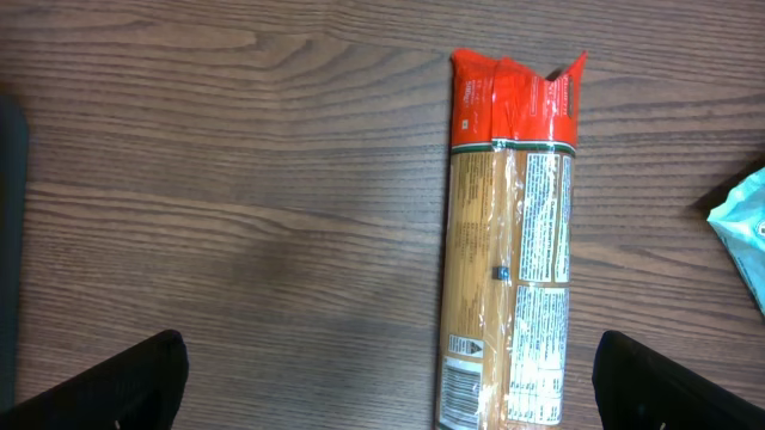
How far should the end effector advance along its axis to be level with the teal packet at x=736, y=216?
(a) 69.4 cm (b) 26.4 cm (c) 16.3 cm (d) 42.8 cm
(c)
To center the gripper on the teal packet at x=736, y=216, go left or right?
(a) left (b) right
(b)
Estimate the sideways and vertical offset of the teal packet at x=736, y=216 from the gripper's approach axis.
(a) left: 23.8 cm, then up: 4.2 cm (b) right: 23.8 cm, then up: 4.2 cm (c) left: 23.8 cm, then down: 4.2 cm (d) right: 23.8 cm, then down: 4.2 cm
(d)
